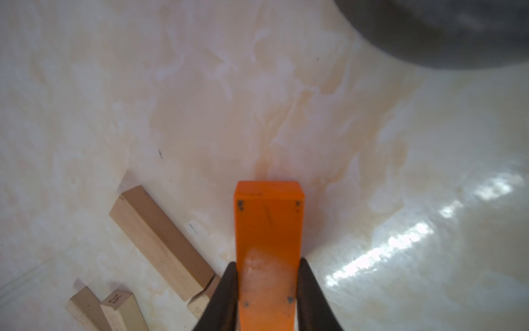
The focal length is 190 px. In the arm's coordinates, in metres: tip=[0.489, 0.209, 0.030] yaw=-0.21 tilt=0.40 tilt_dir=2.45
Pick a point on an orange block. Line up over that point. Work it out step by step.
Orange block: pixel (269, 203)
Where the gripper would land: (263, 271)
Gap right in the image: about 0.006 m
Gap up in the image: about 0.042 m
Image right, in the arm's axes = (cos(yaw), sin(yaw)) = (cos(-0.21), sin(-0.21)) = (0.978, -0.208)
Image up, in the arm's axes = (-sin(yaw), cos(yaw)) = (0.208, 0.978)
Move = gap right * image right + gap up * image up = 0.006 * (0.978, -0.208) + 0.042 * (0.208, 0.978) = (0.015, 0.040) m
New position = tip + move = (0.489, 0.209) + (0.015, 0.040) = (0.504, 0.249) m
Distance to move = sqrt(0.015^2 + 0.040^2) = 0.043 m
Already lined up (within 0.02 m)? 0.043 >= 0.02, so no
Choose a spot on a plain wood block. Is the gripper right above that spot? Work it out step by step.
Plain wood block: pixel (155, 235)
Where the gripper would land: (263, 271)
Gap right in the image: about -0.070 m
Gap up in the image: about 0.003 m
Image right, in the arm's axes = (cos(yaw), sin(yaw)) = (cos(-0.21), sin(-0.21)) = (0.978, -0.208)
Image up, in the arm's axes = (-sin(yaw), cos(yaw)) = (0.208, 0.978)
Move = gap right * image right + gap up * image up = -0.070 * (0.978, -0.208) + 0.003 * (0.208, 0.978) = (-0.068, 0.017) m
New position = tip + move = (0.489, 0.209) + (-0.068, 0.017) = (0.421, 0.226) m
Distance to move = sqrt((-0.068)^2 + 0.017^2) = 0.070 m
Lined up (within 0.02 m)? 0.070 >= 0.02, so no
